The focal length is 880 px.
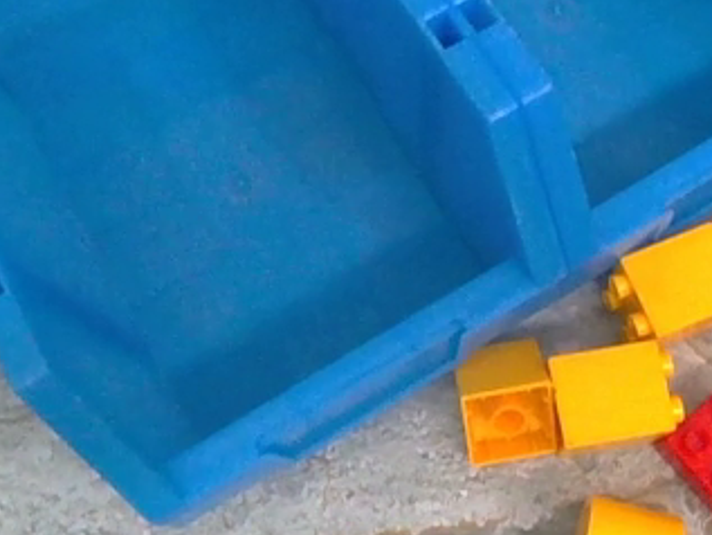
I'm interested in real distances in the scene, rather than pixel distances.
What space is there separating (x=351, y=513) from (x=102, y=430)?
0.11 metres

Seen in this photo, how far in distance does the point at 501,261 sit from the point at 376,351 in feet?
0.19

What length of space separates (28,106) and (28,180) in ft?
0.23

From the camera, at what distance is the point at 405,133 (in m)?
0.34

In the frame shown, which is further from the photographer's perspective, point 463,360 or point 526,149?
point 463,360

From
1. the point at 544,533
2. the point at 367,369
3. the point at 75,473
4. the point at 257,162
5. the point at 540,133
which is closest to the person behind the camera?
the point at 540,133

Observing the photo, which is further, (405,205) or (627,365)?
(405,205)

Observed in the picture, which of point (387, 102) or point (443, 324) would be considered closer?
point (443, 324)

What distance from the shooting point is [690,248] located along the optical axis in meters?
0.30

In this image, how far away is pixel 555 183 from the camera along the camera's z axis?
10.22 inches

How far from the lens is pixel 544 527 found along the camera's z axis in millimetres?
309

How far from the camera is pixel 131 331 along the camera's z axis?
337mm

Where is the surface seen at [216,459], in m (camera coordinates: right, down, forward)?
(-0.042, 0.059, 0.275)

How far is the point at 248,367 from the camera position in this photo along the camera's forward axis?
0.34m

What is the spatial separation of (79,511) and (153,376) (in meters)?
0.06

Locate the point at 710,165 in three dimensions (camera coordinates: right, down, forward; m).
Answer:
(0.120, -0.035, 0.288)

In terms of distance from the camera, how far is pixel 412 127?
0.33m

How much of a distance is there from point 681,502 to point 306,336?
0.15 meters

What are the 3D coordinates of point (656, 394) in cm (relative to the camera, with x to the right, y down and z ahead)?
(10.2, 4.3, 28.8)

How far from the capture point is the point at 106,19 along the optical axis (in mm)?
397

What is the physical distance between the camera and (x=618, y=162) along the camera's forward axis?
0.35 metres

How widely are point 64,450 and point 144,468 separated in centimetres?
9.6

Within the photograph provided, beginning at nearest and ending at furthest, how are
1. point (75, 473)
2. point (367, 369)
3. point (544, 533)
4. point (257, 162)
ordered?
point (367, 369) → point (544, 533) → point (75, 473) → point (257, 162)
